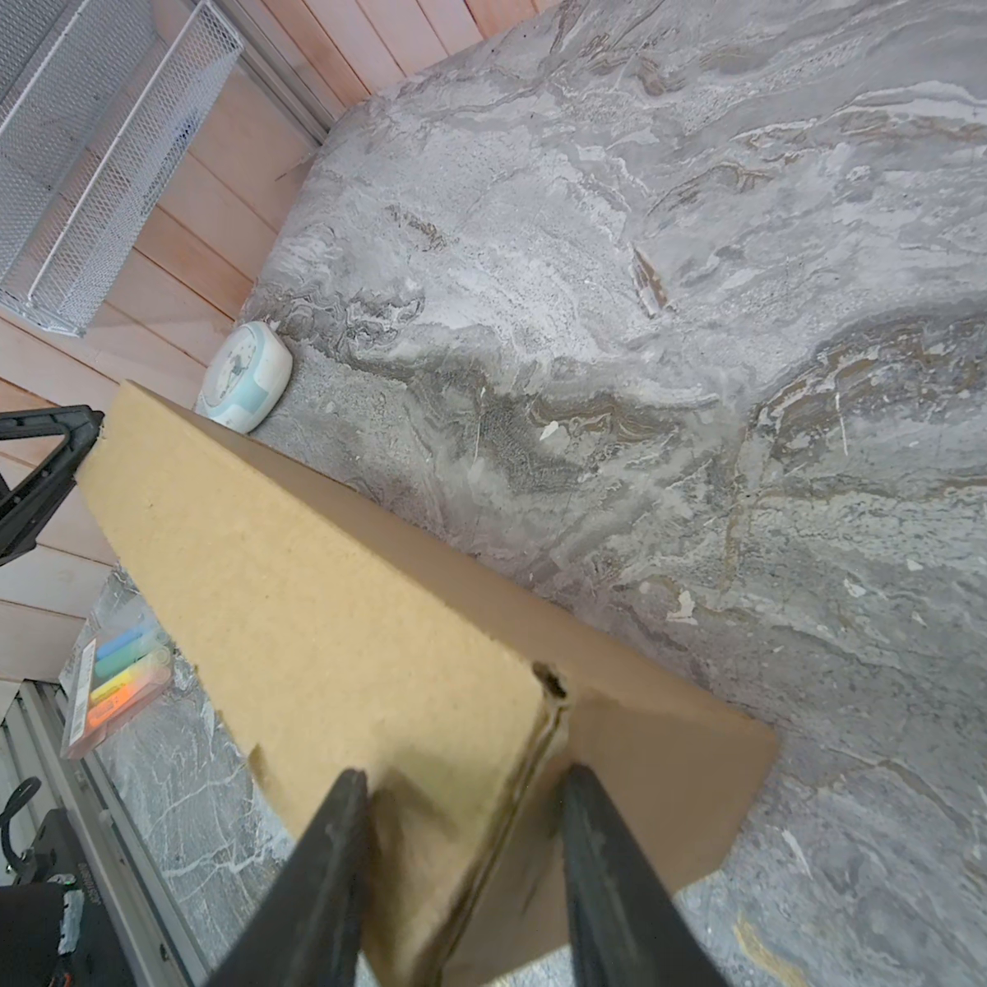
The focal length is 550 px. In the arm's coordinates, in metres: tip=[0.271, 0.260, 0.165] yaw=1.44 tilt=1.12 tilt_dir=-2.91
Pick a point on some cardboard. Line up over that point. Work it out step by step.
Cardboard: pixel (373, 655)
Spot straight below the gripper: (456, 797)
Offset right in the picture ≈ -0.015 m
Offset up in the picture ≈ 0.024 m
Picture right, in the arm's axes = (cos(yaw), sin(yaw)) = (cos(1.44), sin(1.44)) = (0.130, 0.991)
Picture up, in the arm's axes = (-sin(yaw), cos(yaw)) = (-0.991, 0.130)
Move = offset right × picture right + offset up × picture up = -0.015 × (0.130, 0.991) + 0.024 × (-0.991, 0.130) = (-0.026, -0.012) m
Target = tip + move = (0.271, 0.260) + (-0.026, -0.012) = (0.245, 0.248) m
Distance to move = √((-0.026)² + (-0.012)²) = 0.029 m
Lined up already (within 0.02 m)? 0.029 ≥ 0.02, so no
